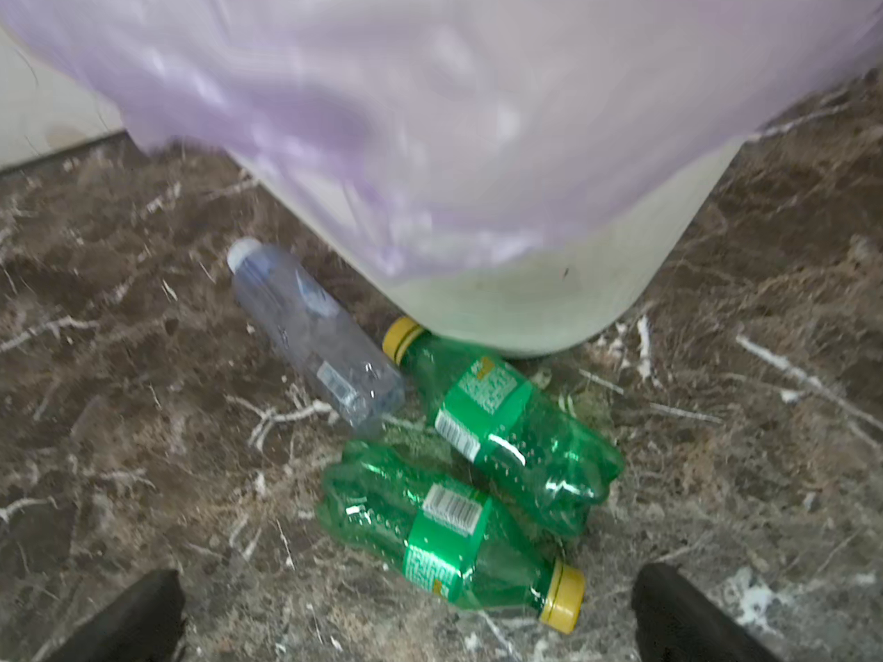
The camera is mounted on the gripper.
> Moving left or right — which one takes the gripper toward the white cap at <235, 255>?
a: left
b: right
a
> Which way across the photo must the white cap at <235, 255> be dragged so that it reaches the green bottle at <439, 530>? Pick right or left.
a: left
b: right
b
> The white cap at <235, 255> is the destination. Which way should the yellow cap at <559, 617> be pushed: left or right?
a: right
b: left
b
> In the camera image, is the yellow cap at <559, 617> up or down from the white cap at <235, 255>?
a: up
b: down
b
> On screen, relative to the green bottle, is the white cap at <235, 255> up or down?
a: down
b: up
b
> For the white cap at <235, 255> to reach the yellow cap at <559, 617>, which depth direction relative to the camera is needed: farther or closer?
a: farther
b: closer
b
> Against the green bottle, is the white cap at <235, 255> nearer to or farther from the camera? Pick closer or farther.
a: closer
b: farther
b
